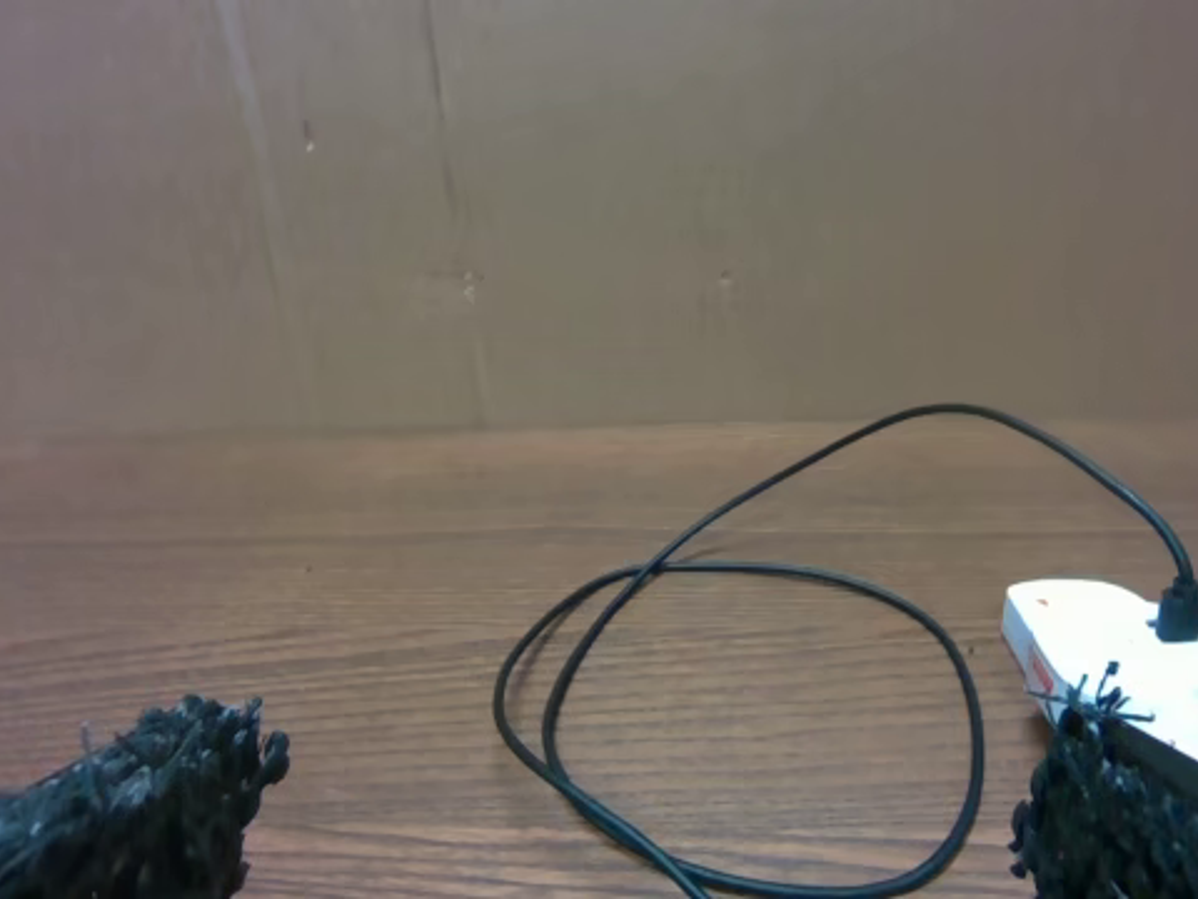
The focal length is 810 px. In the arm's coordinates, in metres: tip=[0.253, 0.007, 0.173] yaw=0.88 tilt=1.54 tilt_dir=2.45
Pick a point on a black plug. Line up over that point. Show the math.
Black plug: pixel (1181, 610)
Where the gripper would land: below the picture
Gap right in the picture ≈ 0.182 m
Gap up in the picture ≈ 0.163 m
Picture right, in the arm's axes = (cos(yaw), sin(yaw)) = (cos(0.88), sin(0.88)) = (0.637, 0.771)
Picture up, in the arm's axes = (-sin(yaw), cos(yaw)) = (-0.771, 0.637)
Move = gap right × picture right + gap up × picture up = 0.182 × (0.637, 0.771) + 0.163 × (-0.771, 0.637) = (-0.010, 0.244) m
Target = tip + move = (0.253, 0.007) + (-0.010, 0.244) = (0.243, 0.251) m
Distance to move = √((-0.010)² + 0.244²) = 0.244 m
Lined up before the move (within 0.02 m)? 0.244 ≥ 0.02, so no
